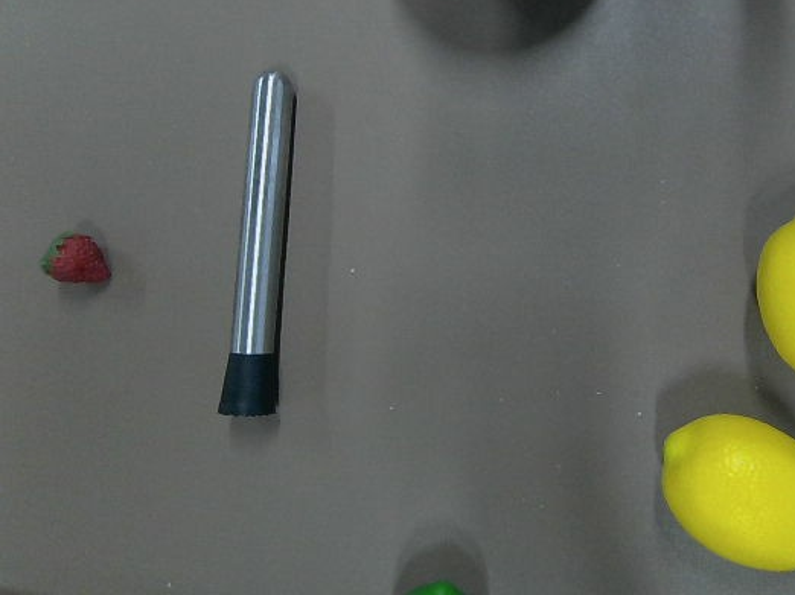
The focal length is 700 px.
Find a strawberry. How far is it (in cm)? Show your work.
Position in the image: (72, 259)
Endpoints: (76, 233), (76, 282)
Size in pixels = 282 - 233 = 49 px
Physical size: about 3.0 cm
Distance from the camera = focal length * physical size / size in pixels = 700 * 3.0 / 49 = 42.9 cm
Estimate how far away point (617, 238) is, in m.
0.403
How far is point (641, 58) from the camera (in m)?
0.413
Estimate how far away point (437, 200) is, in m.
0.422
